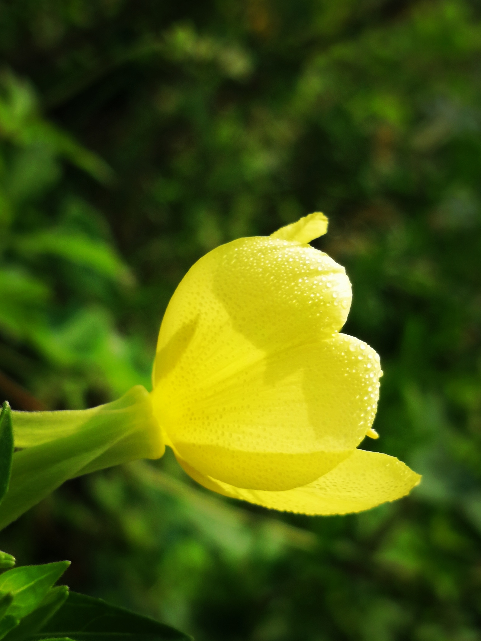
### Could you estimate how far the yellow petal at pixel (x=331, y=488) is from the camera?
About 8.5 cm

